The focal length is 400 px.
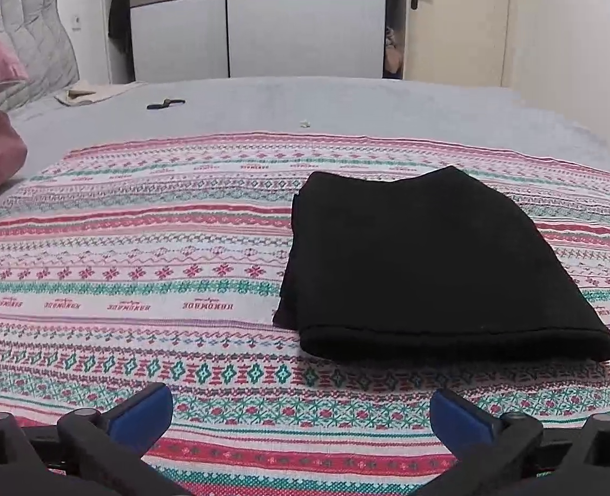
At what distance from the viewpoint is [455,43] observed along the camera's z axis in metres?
2.290

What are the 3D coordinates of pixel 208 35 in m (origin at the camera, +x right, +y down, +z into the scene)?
(-0.532, -1.208, 1.998)

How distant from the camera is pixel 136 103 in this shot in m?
1.135

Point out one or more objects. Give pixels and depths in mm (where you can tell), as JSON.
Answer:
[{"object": "patterned cloth", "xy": [124, 272], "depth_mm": 331}, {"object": "folded black pants", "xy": [431, 266]}]

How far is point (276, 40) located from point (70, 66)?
1083mm

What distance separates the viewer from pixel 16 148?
535 millimetres

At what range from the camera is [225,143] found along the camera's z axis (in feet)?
2.172

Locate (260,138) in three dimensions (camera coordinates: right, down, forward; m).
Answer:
(-0.077, -0.191, 0.681)

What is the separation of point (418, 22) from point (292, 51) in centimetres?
90.9

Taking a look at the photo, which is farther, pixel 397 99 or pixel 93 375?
pixel 397 99

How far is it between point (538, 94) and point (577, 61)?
46.3 cm

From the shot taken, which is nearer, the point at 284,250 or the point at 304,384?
the point at 304,384

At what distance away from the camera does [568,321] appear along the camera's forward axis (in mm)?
221

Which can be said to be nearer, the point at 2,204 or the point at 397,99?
the point at 2,204

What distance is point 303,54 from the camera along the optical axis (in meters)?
2.024

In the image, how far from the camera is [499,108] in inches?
42.09

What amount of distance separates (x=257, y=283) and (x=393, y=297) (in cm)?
11.5

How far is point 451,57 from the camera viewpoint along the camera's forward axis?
234.0 centimetres
